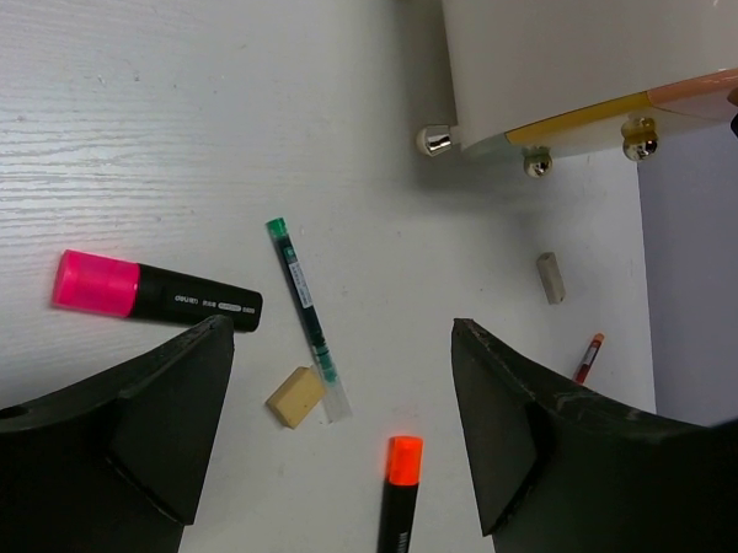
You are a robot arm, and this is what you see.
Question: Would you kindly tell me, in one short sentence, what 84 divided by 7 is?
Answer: 84 divided by 7 is 12.

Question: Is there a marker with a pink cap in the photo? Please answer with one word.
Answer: Yes

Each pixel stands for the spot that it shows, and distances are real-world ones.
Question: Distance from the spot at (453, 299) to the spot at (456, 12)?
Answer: 21.9 centimeters

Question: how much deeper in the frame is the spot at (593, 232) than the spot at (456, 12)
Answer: 27.9 centimeters

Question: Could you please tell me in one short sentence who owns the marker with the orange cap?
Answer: I can't tell from the photo who owns it.

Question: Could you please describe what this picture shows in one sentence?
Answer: Two dark gripper fingers reach over a pale surface holding a pink-capped marker, an orange-capped marker, a slim green-ended stick, a red-and-orange stick and small blocks, with a white object with shiny metal knobs at the top right.

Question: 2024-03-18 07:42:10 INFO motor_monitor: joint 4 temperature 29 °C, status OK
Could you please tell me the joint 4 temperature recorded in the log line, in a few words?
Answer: 29 °C

